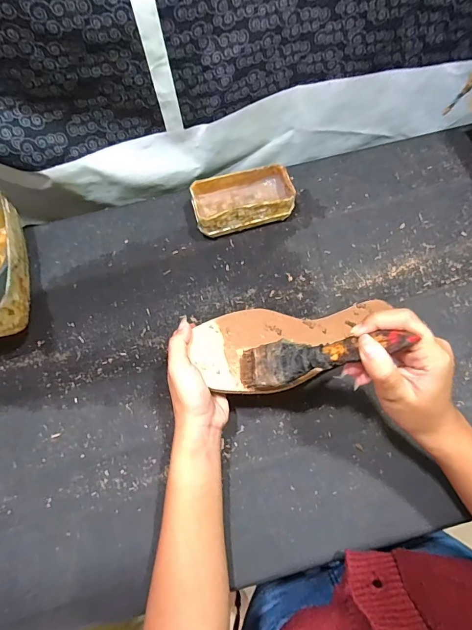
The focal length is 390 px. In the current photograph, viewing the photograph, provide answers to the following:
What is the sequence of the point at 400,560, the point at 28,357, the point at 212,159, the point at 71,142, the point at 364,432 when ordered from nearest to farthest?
the point at 400,560 < the point at 364,432 < the point at 28,357 < the point at 71,142 < the point at 212,159

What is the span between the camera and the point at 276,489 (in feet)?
1.259

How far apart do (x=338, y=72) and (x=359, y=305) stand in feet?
1.563

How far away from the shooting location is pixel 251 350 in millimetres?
361

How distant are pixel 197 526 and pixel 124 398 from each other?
6.35 inches

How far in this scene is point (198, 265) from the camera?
508 millimetres

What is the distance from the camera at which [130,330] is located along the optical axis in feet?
1.640

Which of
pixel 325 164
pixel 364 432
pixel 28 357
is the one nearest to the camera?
pixel 364 432

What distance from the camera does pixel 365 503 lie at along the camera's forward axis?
37.5cm

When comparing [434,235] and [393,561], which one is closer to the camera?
[393,561]

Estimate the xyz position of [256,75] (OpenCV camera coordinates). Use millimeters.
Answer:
(34, -389, 632)

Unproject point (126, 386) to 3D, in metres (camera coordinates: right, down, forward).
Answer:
(-0.123, 0.080, 0.435)

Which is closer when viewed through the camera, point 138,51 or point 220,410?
point 220,410

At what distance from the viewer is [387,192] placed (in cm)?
52.7

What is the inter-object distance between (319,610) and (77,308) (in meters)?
0.413

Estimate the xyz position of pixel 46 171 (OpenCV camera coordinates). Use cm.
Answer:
(-30.8, -23.3, 63.2)

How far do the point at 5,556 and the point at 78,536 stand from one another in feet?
0.239

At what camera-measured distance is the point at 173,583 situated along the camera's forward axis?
12.29 inches

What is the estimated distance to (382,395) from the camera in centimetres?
28.1

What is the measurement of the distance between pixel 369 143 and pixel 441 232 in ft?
1.310

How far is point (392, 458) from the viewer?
15.34 inches

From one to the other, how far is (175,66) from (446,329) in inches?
20.22

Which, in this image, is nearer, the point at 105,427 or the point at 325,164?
the point at 105,427
